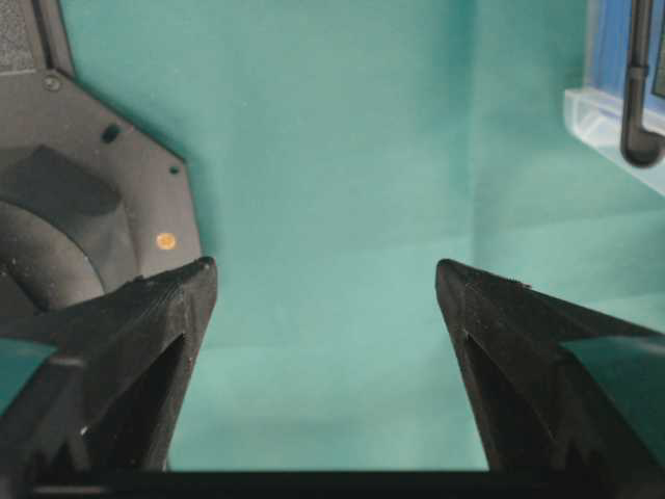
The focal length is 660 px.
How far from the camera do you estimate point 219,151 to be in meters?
0.42

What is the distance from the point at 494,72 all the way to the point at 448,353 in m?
0.21

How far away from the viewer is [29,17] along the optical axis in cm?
36.6

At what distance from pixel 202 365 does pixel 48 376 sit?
1.306 ft

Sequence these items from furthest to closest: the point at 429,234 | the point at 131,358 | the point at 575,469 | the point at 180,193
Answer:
the point at 429,234, the point at 180,193, the point at 131,358, the point at 575,469

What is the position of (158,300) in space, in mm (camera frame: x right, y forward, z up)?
(-31, 126, -11)

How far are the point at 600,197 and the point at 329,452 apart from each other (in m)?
0.28

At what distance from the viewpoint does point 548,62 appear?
1.358ft

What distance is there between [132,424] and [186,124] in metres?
0.30

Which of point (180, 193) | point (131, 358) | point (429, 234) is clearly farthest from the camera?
point (429, 234)

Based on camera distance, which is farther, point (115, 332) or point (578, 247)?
point (578, 247)

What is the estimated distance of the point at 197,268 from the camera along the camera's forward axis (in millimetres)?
150

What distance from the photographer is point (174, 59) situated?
1.281ft

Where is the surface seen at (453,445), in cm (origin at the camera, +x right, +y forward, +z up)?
(10.7, 53.5, -16.2)

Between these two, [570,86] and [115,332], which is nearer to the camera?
[115,332]

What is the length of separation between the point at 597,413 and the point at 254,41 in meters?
0.34

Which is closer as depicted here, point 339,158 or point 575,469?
point 575,469

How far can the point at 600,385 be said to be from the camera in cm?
9.0

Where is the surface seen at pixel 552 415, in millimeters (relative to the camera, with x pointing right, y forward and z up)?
(35, 99, -25)

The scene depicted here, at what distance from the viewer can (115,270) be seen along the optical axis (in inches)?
16.27

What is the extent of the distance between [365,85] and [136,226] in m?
0.17

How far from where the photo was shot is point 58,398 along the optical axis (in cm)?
9.0

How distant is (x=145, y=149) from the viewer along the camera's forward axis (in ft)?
1.29
